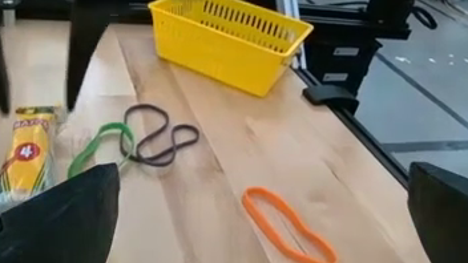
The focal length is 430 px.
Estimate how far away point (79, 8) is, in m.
0.22
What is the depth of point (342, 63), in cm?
67.0
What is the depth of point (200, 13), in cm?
52.7
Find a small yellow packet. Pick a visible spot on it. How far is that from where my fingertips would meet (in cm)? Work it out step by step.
Where the fingertips would meet: pixel (268, 185), depth ≈ 11.0 cm
Small yellow packet: pixel (28, 172), depth ≈ 25.1 cm
Ahead = object depth - fingertip depth = 25.1 - 11.0 = 14.1 cm
Right of the fingertips ≈ -12.7 cm
Down from the fingertips ≈ 1.7 cm
Total distance = √(ahead² + right² + down²) = √(14.1² + (-12.7)² + 1.7²) = 19.1 cm
